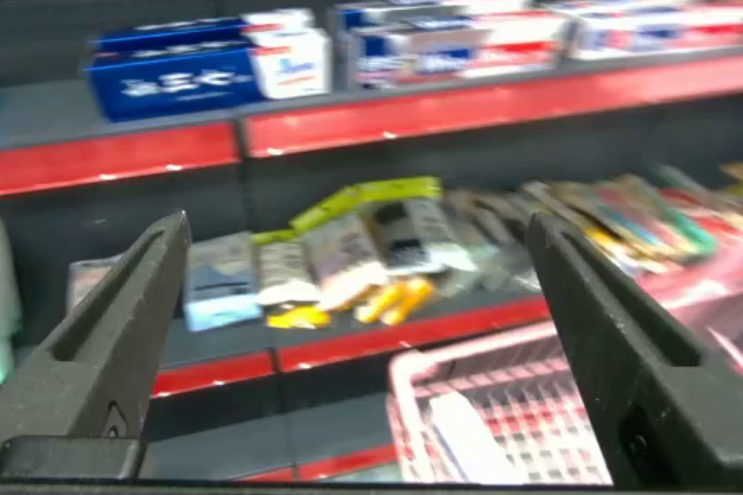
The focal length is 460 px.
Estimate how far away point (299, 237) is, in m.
0.92
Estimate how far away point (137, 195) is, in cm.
88.0
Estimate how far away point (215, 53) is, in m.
0.43
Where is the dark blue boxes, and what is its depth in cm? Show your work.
Pixel: (211, 74)
Edges: (90, 78), (330, 51)
Size in the image = √((330 − 90)² + (78 − 51)²) = 242 px
Physical size ≈ 22.6 cm
Depth = focal length × physical size ÷ size in the image = 460 × 22.6 ÷ 242 = 43.0 cm
